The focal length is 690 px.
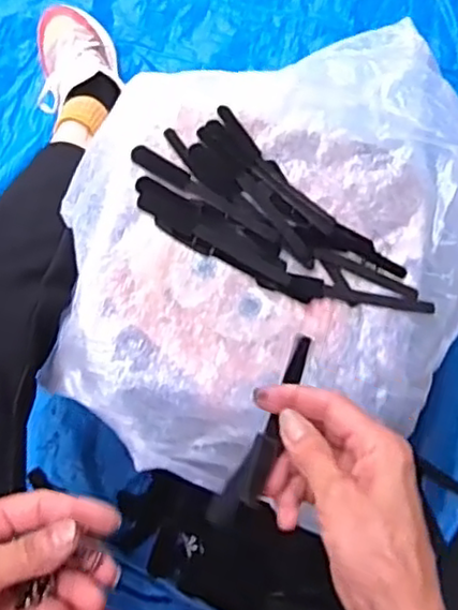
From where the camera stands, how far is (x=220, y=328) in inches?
22.99

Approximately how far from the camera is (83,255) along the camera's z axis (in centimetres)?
58.3

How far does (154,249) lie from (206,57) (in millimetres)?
418

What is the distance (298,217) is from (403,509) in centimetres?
29.1

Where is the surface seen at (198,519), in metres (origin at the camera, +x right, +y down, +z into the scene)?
(-0.036, 0.226, 0.794)

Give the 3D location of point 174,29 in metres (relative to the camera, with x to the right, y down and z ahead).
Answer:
(-0.075, -0.376, 0.893)

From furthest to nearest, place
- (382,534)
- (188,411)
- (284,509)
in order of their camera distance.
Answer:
(188,411) → (284,509) → (382,534)

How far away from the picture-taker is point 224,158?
1.952 feet

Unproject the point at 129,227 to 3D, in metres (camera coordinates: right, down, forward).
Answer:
(-0.086, -0.068, 0.583)

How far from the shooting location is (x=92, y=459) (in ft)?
2.600

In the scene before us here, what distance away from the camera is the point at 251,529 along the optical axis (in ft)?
2.584

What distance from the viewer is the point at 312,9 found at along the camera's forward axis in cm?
90.8

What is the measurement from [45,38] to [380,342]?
56.3 cm

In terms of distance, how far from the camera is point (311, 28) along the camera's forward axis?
0.907 m

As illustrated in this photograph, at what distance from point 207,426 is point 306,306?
0.128 meters

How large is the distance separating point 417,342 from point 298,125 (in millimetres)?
208

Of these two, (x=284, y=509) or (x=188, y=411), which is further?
(x=188, y=411)

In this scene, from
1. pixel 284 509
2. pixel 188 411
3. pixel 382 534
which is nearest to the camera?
pixel 382 534

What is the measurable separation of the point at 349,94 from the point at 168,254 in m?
0.216

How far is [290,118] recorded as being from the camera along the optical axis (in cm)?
60.2

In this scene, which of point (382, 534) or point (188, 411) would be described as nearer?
point (382, 534)

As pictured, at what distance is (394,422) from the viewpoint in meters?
0.586
